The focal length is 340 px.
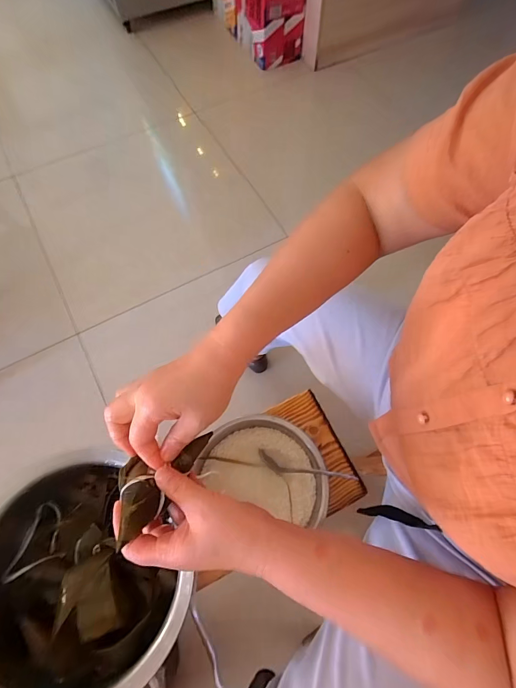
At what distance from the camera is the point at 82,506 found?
1.552 feet

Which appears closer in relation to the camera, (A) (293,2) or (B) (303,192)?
(A) (293,2)

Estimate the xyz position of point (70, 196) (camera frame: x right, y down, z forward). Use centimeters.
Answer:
(-82.8, -65.1, 155.5)

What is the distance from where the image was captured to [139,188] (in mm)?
1729

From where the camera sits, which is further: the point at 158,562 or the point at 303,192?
the point at 303,192

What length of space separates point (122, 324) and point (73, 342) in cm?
16.2

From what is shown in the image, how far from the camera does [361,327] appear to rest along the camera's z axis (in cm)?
50.3

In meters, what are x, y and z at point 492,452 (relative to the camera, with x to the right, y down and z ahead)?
(0.176, 0.081, 0.243)

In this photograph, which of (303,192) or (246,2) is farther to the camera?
(303,192)

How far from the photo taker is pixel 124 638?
37.0cm

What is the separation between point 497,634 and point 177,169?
2019 mm

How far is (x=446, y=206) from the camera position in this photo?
0.838 ft

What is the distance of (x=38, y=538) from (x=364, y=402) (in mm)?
498

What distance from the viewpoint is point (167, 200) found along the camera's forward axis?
1.80 meters

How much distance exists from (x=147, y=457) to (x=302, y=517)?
271mm

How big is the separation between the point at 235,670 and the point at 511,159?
3.484 ft

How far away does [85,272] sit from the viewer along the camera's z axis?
4.309ft

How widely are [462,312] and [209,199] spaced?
5.937 ft

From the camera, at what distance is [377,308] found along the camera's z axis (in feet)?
1.64

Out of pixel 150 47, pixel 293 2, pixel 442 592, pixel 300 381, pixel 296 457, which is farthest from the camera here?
pixel 150 47

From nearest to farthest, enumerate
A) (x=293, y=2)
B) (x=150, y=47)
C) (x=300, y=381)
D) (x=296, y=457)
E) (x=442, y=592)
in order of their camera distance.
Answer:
(x=442, y=592), (x=296, y=457), (x=300, y=381), (x=293, y=2), (x=150, y=47)

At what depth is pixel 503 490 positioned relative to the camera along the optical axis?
8.90 inches

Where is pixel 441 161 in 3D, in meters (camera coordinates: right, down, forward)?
(0.135, -0.134, 0.244)
